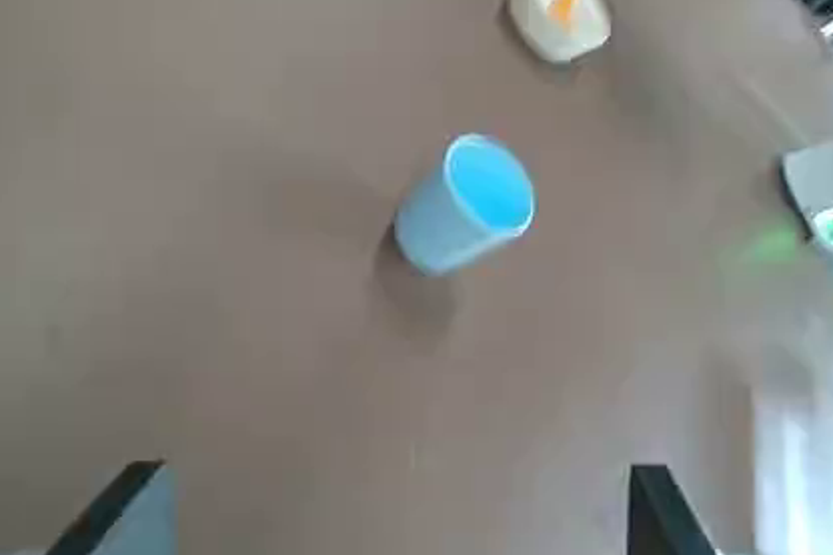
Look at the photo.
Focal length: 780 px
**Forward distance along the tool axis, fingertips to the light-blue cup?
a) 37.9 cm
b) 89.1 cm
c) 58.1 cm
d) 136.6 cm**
a) 37.9 cm

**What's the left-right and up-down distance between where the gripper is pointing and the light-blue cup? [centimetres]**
0.4 cm right, then 0.0 cm up

